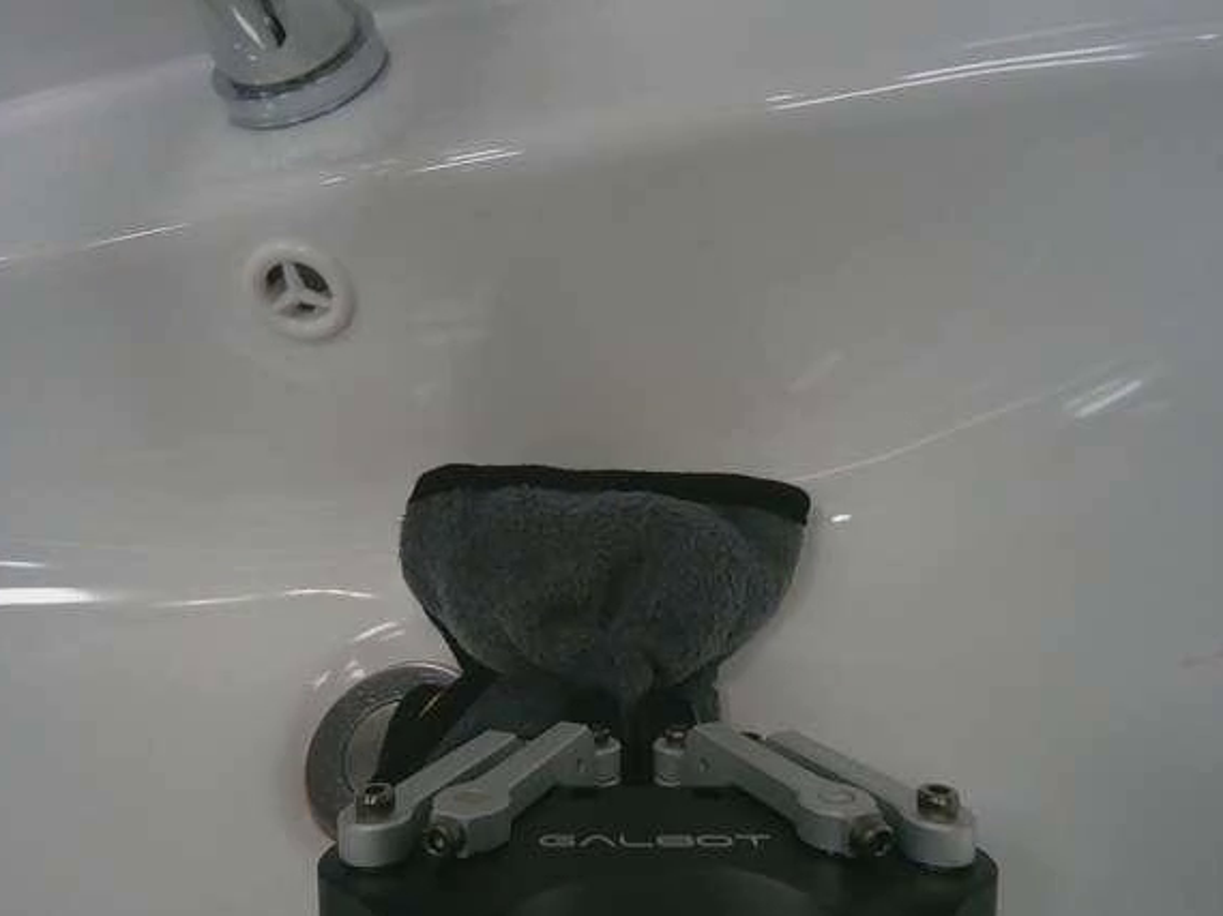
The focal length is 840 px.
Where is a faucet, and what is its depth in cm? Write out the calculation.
Pixel: (290, 58)
Edges: (215, 64), (385, 64)
Span in pixels = 385 - 215 = 170 px
Real span ≈ 4.3 cm
Distance = focal length · real span / span in pixels = 840 · 4.3 / 170 = 21.2 cm
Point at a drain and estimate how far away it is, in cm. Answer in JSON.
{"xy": [301, 288], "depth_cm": 22.1}
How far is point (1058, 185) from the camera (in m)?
0.187
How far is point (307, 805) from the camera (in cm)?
25.3
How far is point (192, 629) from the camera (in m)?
0.273
